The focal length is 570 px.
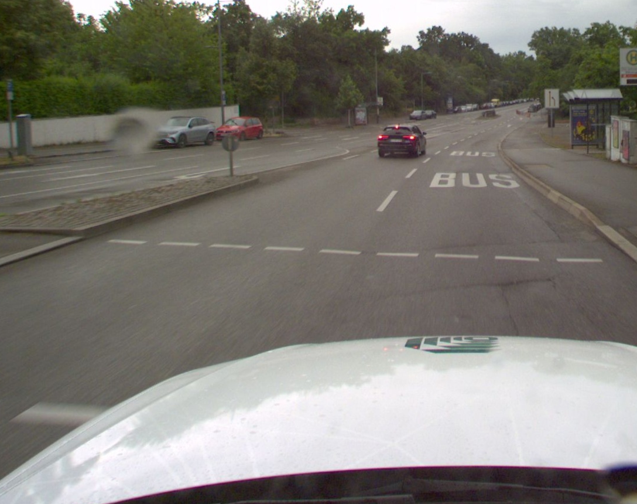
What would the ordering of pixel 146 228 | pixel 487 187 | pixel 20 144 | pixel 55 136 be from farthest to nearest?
pixel 55 136 > pixel 20 144 > pixel 487 187 > pixel 146 228

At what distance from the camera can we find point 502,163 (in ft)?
65.8

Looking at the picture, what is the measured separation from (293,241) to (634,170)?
10.4 meters

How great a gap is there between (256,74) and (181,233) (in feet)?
121

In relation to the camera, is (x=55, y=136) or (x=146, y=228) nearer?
(x=146, y=228)

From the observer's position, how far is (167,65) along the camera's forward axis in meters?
45.7

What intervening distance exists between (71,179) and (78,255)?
10.5 m

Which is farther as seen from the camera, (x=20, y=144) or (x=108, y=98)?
(x=108, y=98)

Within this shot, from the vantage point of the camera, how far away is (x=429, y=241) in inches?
288

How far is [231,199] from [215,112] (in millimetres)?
39227

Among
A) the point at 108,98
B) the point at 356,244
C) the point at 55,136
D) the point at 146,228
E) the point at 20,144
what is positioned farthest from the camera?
the point at 108,98

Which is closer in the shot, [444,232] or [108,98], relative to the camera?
[444,232]

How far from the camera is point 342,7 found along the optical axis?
75.0 metres

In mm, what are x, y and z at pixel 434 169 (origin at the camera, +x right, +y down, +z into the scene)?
(3748, -2525, 17926)

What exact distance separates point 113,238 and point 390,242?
348 cm

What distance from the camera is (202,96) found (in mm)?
46508

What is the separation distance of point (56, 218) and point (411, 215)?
494cm

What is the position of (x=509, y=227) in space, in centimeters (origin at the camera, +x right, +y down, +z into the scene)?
(273, -28, 792)

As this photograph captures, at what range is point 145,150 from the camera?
1151 inches

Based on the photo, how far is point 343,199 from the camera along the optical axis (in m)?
11.0

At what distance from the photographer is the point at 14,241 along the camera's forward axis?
25.4 feet

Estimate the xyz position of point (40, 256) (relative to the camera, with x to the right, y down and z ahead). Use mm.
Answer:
(-2879, -42, 7073)

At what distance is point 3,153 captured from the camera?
25564 millimetres
